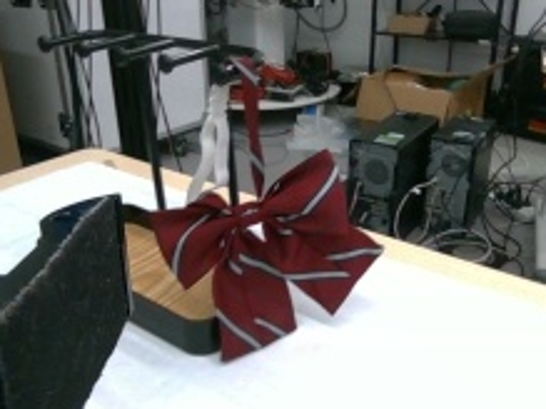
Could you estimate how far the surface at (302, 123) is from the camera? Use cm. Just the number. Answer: 283.5
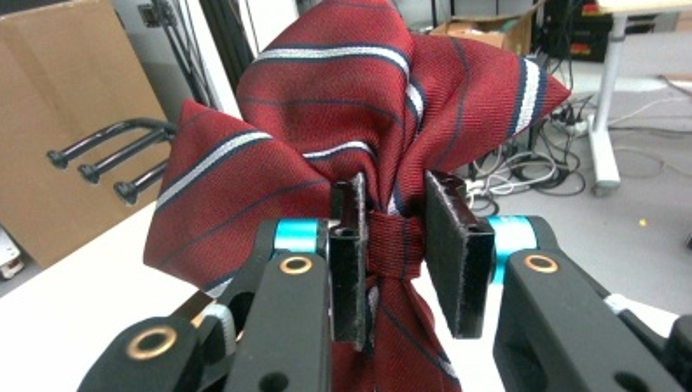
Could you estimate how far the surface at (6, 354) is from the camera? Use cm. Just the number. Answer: 36.6
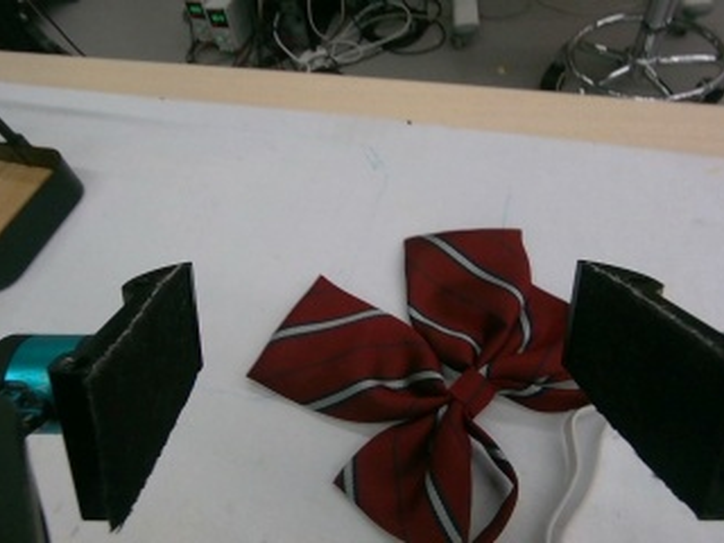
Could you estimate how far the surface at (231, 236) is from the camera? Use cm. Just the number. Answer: 28.7
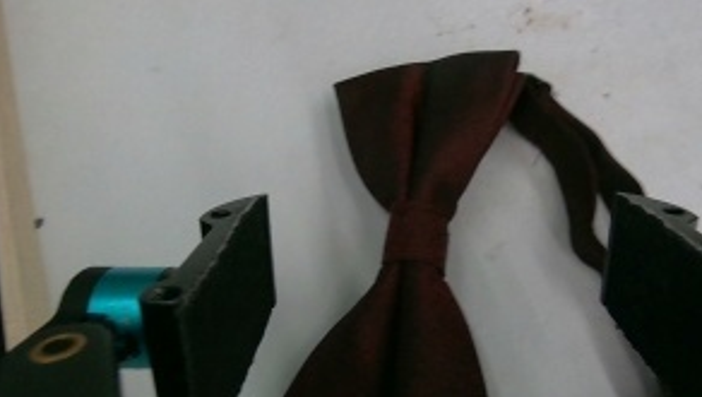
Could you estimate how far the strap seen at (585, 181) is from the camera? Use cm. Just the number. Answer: 15.2
